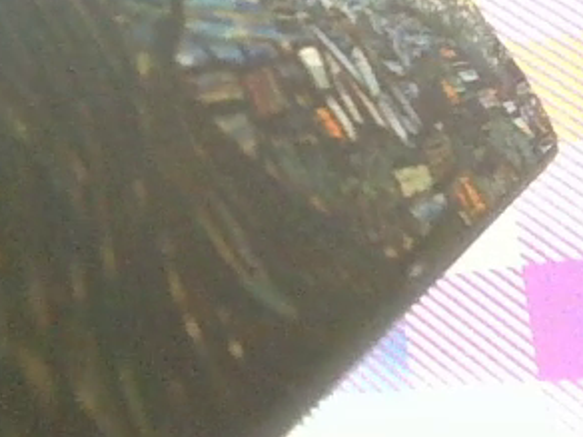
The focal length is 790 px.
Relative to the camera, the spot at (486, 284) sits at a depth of 25 in.
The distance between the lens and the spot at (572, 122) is 25 in.
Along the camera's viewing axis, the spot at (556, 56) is 26 in out.
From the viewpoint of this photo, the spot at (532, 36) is 26 in away.
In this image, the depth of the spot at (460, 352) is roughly 24 in.
